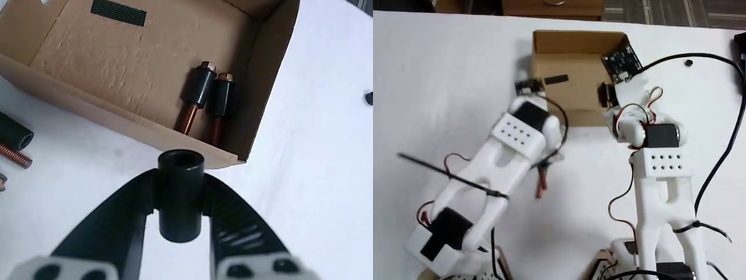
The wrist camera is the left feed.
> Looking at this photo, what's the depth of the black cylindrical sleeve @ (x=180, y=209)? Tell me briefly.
Its depth is about 12.5 centimetres.
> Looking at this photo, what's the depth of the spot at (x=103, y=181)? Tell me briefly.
Its depth is about 24.2 centimetres.
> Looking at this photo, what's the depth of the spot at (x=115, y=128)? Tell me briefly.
Its depth is about 23.9 centimetres.
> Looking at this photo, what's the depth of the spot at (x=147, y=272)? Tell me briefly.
Its depth is about 23.7 centimetres.
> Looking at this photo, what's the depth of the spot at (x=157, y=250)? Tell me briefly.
Its depth is about 24.2 centimetres.
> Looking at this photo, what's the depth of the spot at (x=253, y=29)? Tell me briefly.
Its depth is about 30.4 centimetres.
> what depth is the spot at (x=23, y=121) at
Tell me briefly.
Around 23.7 centimetres.
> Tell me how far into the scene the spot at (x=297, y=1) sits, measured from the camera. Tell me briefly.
Roughly 25.0 centimetres from the viewpoint.
